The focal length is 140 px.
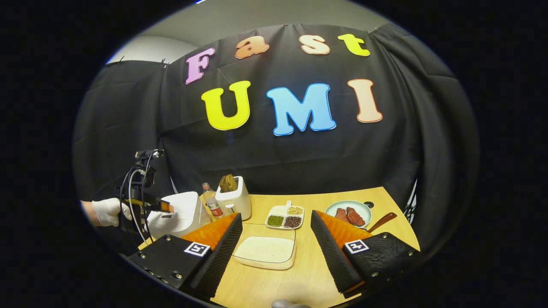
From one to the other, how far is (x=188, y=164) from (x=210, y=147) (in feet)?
0.933

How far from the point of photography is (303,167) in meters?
0.735

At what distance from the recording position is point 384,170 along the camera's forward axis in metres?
0.639

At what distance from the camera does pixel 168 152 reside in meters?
0.888

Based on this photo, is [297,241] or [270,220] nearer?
[297,241]

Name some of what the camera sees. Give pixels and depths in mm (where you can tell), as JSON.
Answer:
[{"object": "toaster", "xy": [233, 199], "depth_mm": 490}, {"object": "bottle", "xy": [209, 201], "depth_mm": 516}, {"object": "wooden spoon", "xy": [381, 222], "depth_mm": 223}, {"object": "table", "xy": [308, 278]}]

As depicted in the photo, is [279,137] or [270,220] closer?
[270,220]

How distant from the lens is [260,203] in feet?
2.156

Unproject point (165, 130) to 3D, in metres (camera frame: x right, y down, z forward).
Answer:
(-0.876, -0.237, 0.827)

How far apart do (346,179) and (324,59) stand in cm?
79.0

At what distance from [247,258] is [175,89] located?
1.235 metres

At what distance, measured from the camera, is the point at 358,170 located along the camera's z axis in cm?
67.6

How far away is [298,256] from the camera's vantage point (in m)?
0.316

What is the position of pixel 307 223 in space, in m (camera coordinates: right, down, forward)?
(0.126, 0.292, 0.472)

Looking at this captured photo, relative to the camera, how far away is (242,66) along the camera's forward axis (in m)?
0.629

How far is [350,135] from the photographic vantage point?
642 mm

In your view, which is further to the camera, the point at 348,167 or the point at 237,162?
the point at 237,162

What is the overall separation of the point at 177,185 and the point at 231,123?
0.835 metres
